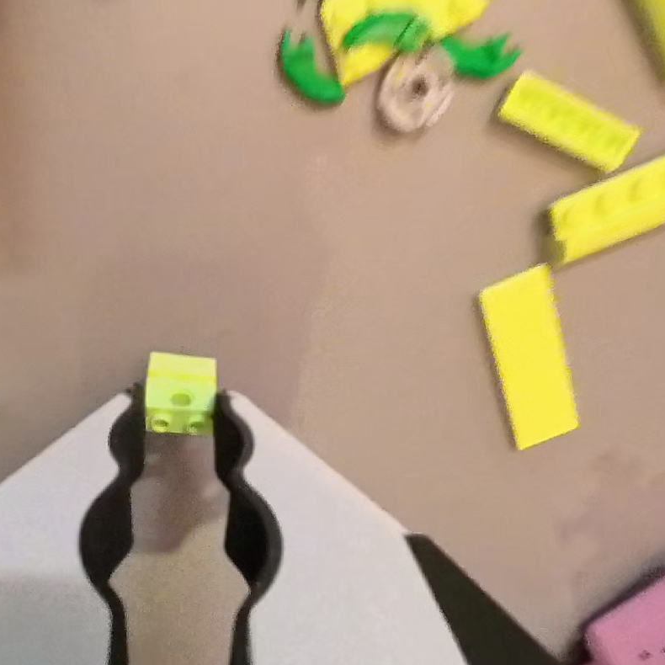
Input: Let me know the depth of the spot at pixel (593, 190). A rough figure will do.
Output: 19 centimetres.
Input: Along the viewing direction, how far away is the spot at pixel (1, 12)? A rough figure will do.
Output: 15 centimetres.
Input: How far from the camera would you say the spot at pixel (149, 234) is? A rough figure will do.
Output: 17 centimetres.
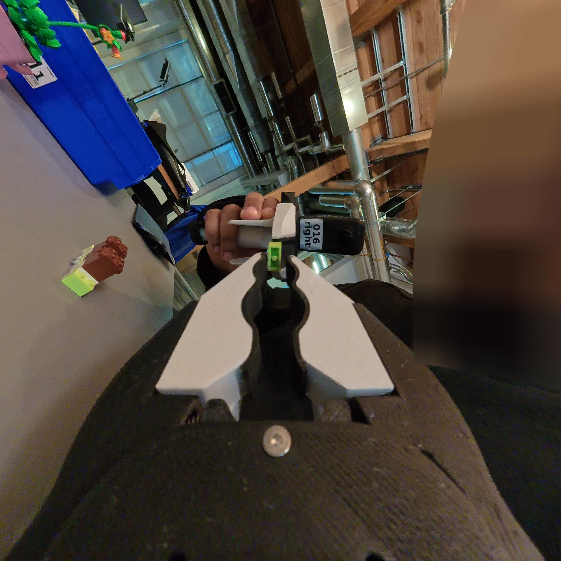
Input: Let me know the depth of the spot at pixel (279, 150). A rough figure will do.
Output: 454 centimetres.
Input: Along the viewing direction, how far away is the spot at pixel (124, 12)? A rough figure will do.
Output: 259 centimetres.
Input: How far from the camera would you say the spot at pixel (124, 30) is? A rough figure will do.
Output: 258 centimetres.
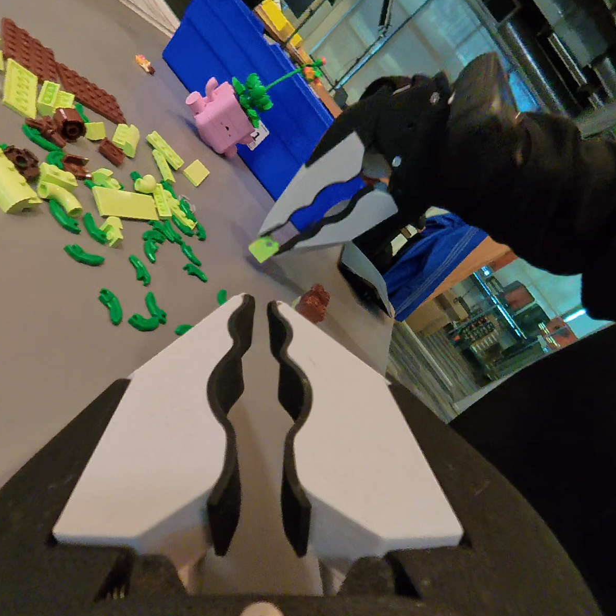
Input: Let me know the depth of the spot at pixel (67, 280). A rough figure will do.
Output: 18 centimetres.
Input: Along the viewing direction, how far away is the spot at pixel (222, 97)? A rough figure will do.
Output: 43 centimetres.
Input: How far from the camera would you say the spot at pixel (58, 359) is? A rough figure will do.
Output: 15 centimetres.
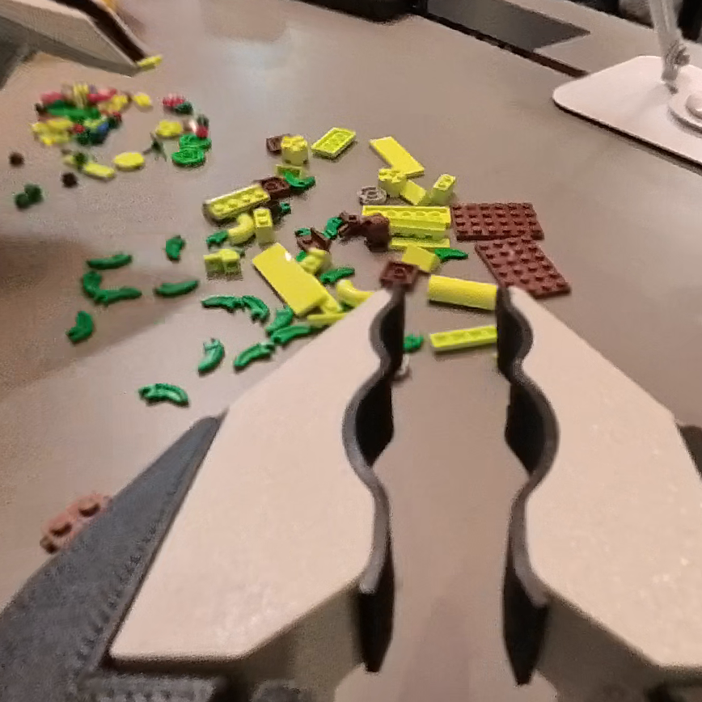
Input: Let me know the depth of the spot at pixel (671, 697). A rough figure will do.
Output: 6 centimetres.
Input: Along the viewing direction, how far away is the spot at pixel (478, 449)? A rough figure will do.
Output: 24 centimetres.
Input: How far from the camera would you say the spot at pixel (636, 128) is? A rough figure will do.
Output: 43 centimetres.
